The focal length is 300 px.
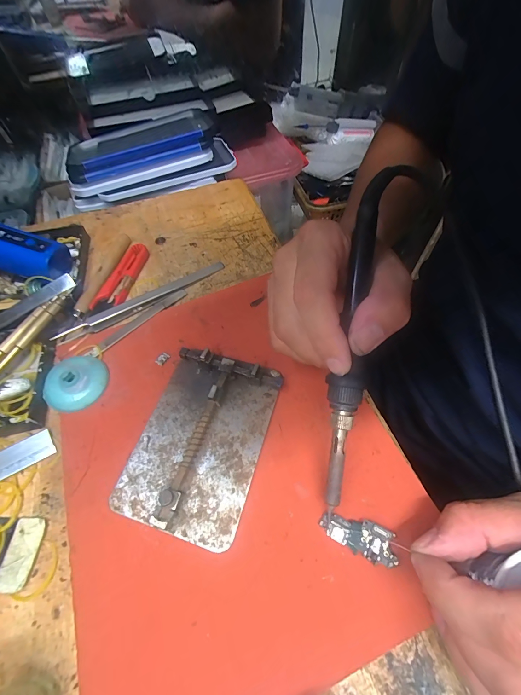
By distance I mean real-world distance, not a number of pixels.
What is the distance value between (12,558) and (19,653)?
0.146ft

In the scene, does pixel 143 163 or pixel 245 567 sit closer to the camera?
pixel 245 567

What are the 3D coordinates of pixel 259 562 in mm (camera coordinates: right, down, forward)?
(0, 119, 164)

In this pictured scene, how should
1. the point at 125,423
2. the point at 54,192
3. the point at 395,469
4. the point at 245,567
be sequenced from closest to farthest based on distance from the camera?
the point at 245,567
the point at 395,469
the point at 125,423
the point at 54,192

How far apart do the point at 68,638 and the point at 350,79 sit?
95.4cm

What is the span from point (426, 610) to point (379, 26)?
941mm

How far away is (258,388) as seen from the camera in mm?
216

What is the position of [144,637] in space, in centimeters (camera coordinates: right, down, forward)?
(-5.9, 14.7, 15.1)

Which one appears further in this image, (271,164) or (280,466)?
(271,164)

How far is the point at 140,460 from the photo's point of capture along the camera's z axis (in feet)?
0.630

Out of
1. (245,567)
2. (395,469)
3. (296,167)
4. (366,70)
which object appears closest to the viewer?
(245,567)

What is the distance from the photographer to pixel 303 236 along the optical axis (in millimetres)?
174

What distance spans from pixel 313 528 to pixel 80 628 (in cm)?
13.1

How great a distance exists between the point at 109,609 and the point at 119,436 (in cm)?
9.2

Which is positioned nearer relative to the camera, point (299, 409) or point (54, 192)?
point (299, 409)

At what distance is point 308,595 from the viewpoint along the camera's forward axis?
15.6cm

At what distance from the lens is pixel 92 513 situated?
18.0 cm

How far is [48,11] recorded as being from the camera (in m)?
0.562

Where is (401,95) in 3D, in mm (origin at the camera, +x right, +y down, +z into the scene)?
(148, -266, 313)

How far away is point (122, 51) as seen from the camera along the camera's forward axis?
472mm

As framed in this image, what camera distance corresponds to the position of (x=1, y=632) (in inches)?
6.15

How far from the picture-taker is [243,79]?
461mm

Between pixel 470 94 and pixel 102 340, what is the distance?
0.347 meters
